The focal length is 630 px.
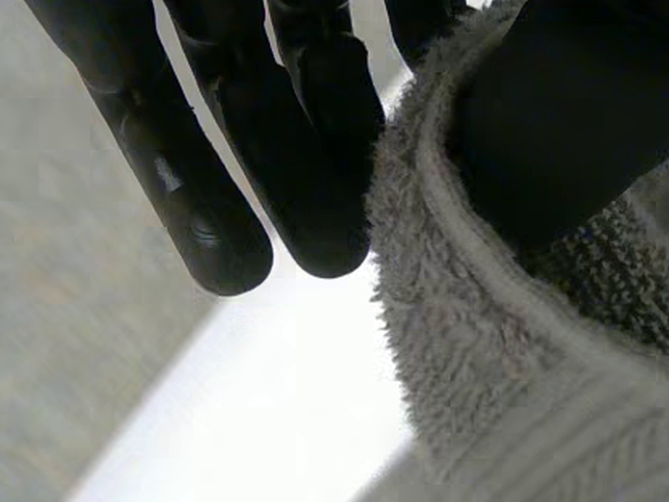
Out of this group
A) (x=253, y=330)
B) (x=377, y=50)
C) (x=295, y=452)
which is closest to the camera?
(x=295, y=452)

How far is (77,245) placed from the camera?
0.681 meters

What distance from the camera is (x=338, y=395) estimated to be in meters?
0.494

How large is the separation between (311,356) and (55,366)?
1.014ft

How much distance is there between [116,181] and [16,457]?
311mm

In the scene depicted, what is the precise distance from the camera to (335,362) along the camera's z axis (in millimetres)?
522

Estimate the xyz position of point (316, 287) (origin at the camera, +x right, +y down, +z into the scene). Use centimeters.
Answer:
(-1.7, 3.6, 61.8)

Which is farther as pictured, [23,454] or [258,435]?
[23,454]

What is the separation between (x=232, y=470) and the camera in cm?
51.6

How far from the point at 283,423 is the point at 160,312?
0.266 m

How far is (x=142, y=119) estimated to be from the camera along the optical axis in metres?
0.131

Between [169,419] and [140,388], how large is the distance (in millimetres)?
96

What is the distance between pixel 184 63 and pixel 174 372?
330mm

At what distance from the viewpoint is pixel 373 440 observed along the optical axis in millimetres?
437

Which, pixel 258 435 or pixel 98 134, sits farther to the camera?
pixel 98 134

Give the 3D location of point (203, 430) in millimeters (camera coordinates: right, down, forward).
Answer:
(-119, 164, 583)

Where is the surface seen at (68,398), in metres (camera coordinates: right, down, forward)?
(-0.284, 0.159, 0.700)

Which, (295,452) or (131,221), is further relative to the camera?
(131,221)

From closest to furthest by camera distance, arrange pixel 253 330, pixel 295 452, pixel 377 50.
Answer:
pixel 295 452, pixel 253 330, pixel 377 50

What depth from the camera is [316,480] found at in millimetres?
448

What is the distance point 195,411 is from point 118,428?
15.4 cm

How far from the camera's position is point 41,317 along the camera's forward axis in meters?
0.679

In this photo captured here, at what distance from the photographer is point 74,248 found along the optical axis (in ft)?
2.229
